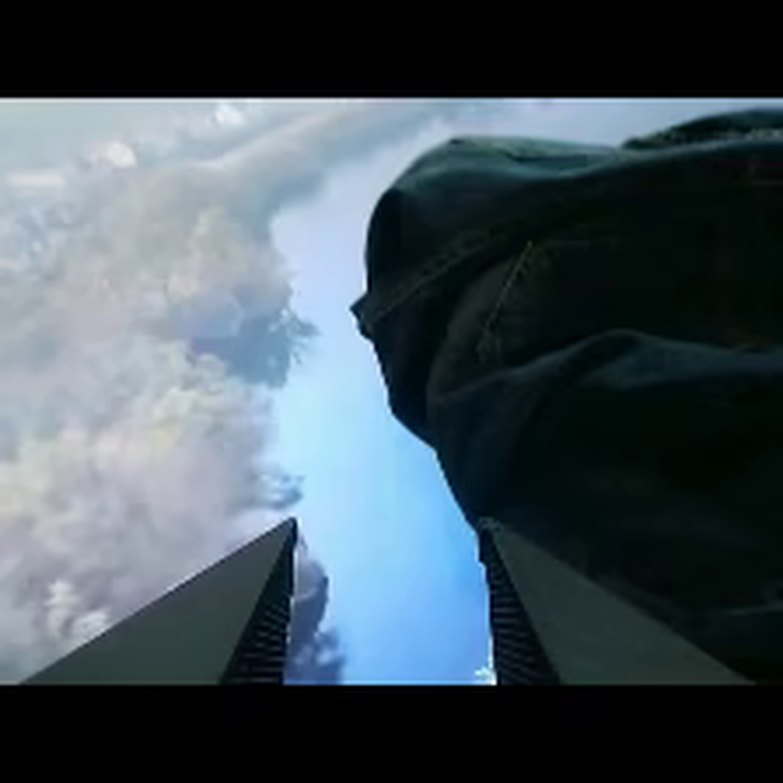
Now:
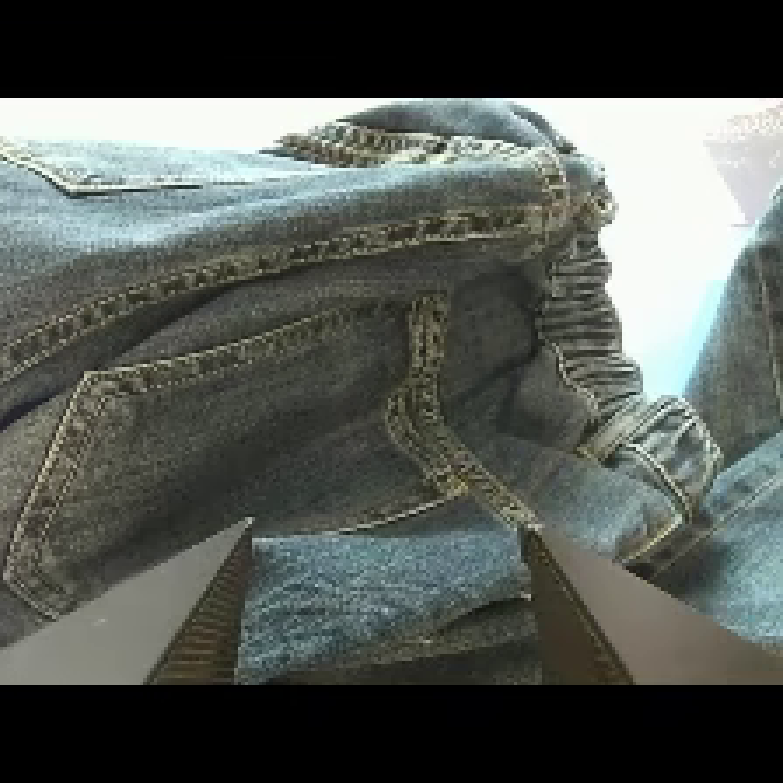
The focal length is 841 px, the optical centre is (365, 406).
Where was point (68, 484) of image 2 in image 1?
[514, 303]
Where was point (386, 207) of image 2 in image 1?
[716, 160]
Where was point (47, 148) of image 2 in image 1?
[496, 134]
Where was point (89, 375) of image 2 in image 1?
[530, 244]
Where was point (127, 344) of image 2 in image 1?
[549, 233]
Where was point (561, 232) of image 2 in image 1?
out of view
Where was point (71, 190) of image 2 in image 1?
[515, 153]
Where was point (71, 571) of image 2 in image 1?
[510, 355]
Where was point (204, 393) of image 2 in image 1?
[592, 265]
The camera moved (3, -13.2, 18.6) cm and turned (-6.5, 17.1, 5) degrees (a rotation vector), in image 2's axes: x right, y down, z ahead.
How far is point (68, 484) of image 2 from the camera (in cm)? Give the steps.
In image 1: (514, 303)
Lens distortion: small
Corrected for the turn = (514, 303) rotated by (6.5, -17.1, -5) degrees = (247, 203)
Disparity in y = 203 − 484 = -281 px
Pixels from centre = 203 − 406 = -203 px
Depth = (focal length × move down − pixels from centre × move ahead) ÷ disparity = (841 × (-13.2) − (-203) × 18.6) ÷ (-281) = (-11101.2 − (-3775.8)) ÷ (-281) = -7325.4 ÷ (-281) = 26.1 cm
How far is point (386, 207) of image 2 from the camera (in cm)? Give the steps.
In image 1: (716, 160)
Lens distortion: small
Corrected for the turn = (716, 160) rotated by (6.5, -17.1, -5) degrees = (430, 55)
Disparity in y = 55 − 207 = -152 px
Pixels from centre = 55 − 406 = -351 px
Depth = (focal length × move down − pixels from centre × move ahead) ÷ disparity = (841 × (-13.2) − (-351) × 18.6) ÷ (-152) = (-11101.2 − (-6528.6)) ÷ (-152) = -4572.6 ÷ (-152) = 30.1 cm
